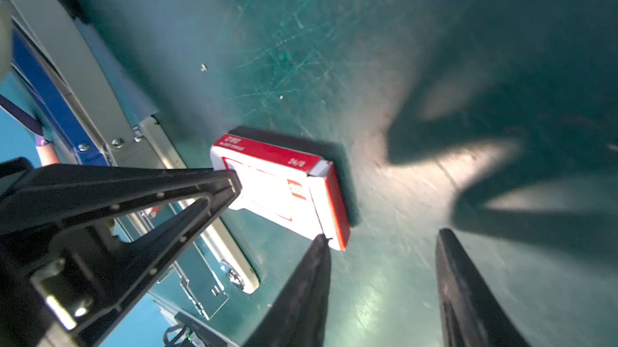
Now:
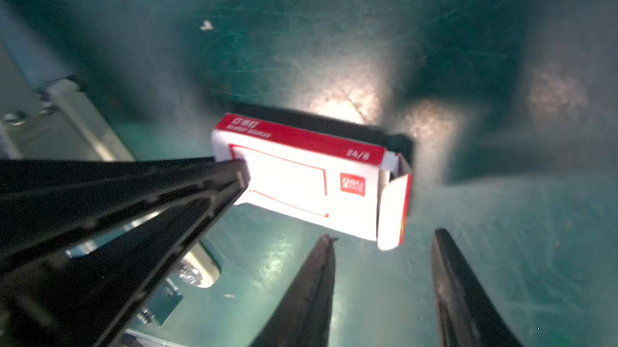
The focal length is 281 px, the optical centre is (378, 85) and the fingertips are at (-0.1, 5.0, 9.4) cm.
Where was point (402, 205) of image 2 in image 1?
[330, 207]
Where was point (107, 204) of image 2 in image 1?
[127, 194]
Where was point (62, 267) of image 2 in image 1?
[114, 248]
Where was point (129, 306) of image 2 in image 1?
[144, 277]
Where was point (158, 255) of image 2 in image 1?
[168, 241]
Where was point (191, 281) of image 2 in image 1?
[236, 285]
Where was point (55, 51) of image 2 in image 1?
[146, 98]
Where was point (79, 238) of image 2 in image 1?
[108, 215]
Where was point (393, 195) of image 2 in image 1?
[321, 198]
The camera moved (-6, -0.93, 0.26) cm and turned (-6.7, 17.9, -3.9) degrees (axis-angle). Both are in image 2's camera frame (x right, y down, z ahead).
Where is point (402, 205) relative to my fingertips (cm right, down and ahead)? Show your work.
Same point in image 1: (330, 207)
Lens distortion: small
Corrected for the turn = (330, 207) rotated by (6.7, -17.9, 3.9) degrees = (228, 174)
Shift in x = 228 - 402 = -174 px
Pixels from centre = 228 - 378 = -150 px
Depth = (focal length * move right - pixels from centre * move ahead) / shift = (281 * (-6) - (-150) * 0.26) / (-174) = (-1686 - (-39)) / (-174) = -1647 / (-174) = 9.5 cm
Right of the camera ≈ 0.8 cm
Down from the camera ≈ 3.8 cm
From the fingertips = (right, down, depth) - fingertips = (0.8, 3.8, 9.5) - (-0.1, 5.0, 9.4) = (0.9, -1.2, 0.1) cm
Between the fingers? maybe
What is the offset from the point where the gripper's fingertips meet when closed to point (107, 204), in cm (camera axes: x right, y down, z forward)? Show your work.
Same point in image 1: (127, 194)
Lens distortion: small
Corrected for the turn = (127, 194) rotated by (6.7, -17.9, 3.9) degrees = (-92, 171)
Shift in x = -92 - 107 = -199 px
Pixels from centre = -92 - 378 = -470 px
Depth = (focal length * move right - pixels from centre * move ahead) / shift = (281 * (-6) - (-470) * 0.26) / (-199) = (-1686 - (-122.2)) / (-199) = -1563.8 / (-199) = 7.9 cm
Right of the camera ≈ -7.6 cm
Down from the camera ≈ 3.1 cm
From the fingertips = (right, down, depth) - fingertips = (-7.6, 3.1, 7.9) - (-0.1, 5.0, 9.4) = (-7.5, -1.9, -1.5) cm
Between the fingers? no
